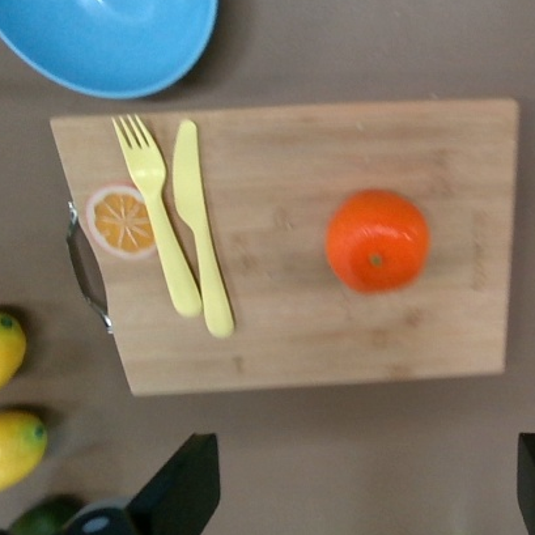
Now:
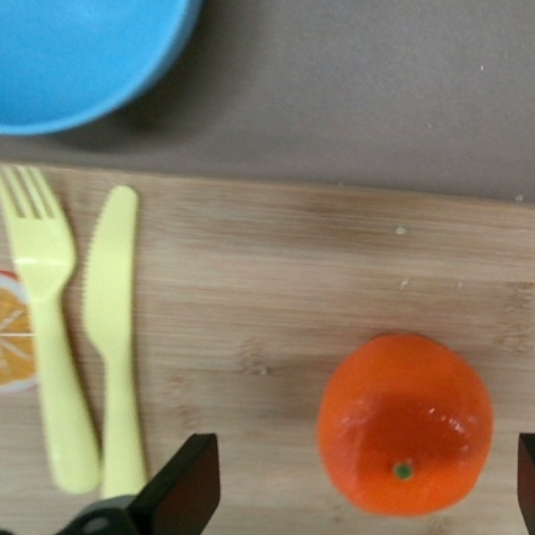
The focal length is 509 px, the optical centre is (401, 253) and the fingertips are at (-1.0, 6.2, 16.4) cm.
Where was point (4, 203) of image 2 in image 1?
[120, 140]
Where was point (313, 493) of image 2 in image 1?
[331, 302]
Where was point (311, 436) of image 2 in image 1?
[325, 265]
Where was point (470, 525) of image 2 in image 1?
[433, 312]
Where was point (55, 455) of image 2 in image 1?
[172, 294]
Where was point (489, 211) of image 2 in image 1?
[414, 107]
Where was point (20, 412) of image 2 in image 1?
[148, 270]
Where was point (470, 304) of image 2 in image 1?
[410, 167]
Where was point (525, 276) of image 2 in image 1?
[442, 146]
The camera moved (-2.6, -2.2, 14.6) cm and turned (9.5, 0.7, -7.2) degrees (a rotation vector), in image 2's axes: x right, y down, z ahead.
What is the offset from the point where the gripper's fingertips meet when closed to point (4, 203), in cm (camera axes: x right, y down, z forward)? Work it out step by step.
In image 1: (120, 140)
Lens distortion: small
With the camera's turn undone = (120, 140) rotated by (-9.5, -0.7, 7.2) degrees = (131, 192)
Parallax in x = 131 - 4 = 127 px
Pixels from centre = 131 - 401 = -270 px
Depth = (focal length × move right - pixels from centre × move ahead) / parallax = (509 × (-2.6) - (-270) × 14.6) / 127 = (-1323.4 - (-3942)) / 127 = 2618.6 / 127 = 20.6 cm
Right of the camera ≈ -16.3 cm
Down from the camera ≈ -2.0 cm
From the fingertips = (right, down, depth) - fingertips = (-16.3, -2.0, 20.6) - (-1.0, 6.2, 16.4) = (-15.3, -8.2, 4.2) cm
Between the fingers? no
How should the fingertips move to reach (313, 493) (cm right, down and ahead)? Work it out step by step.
In image 1: (331, 302)
Lens distortion: small
With the camera's turn undone = (331, 302) rotated by (-9.5, -0.7, 7.2) degrees = (311, 379)
Parallax in y = 379 - 493 = -114 px
Pixels from centre = 379 - 253 = 126 px
Depth = (focal length × move down - pixels from centre × move ahead) / parallax = (509 × (-2.2) - 126 × 14.6) / (-114) = (-1119.8 - 1839.6) / (-114) = -2959.4 / (-114) = 26.0 cm
Right of the camera ≈ -4.6 cm
Down from the camera ≈ 12.4 cm
From the fingertips = (right, down, depth) - fingertips = (-4.6, 12.4, 26.0) - (-1.0, 6.2, 16.4) = (-3.6, 6.2, 9.6) cm
Between the fingers? no
